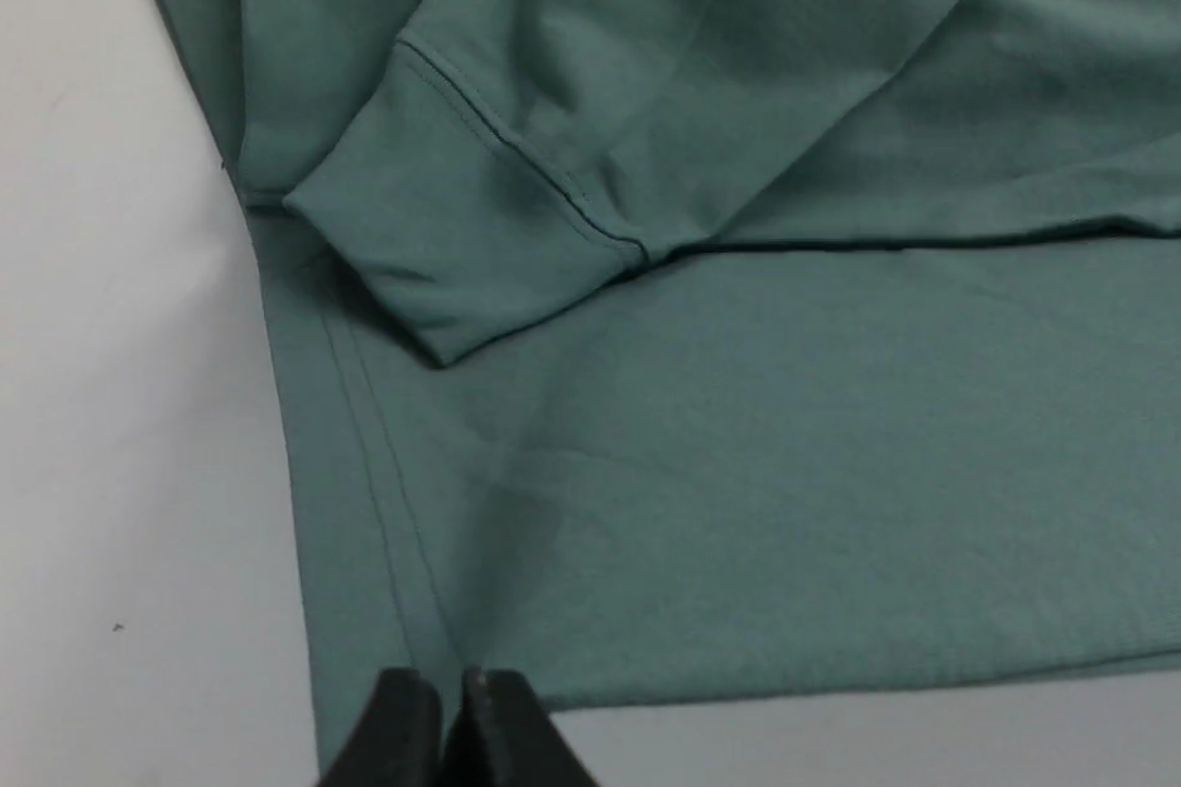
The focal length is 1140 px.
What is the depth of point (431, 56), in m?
0.324
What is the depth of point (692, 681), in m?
0.297
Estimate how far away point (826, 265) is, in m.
0.294
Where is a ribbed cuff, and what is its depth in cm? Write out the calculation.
Location: (474, 248)
Edges: (346, 130), (548, 315)
Size in pixels = √((548 - 346)² + (315 - 130)²) = 274 px
Actual size ≈ 8.1 cm
Depth = focal length × actual size / size in pixels = 1140 × 8.1 / 274 = 33.7 cm
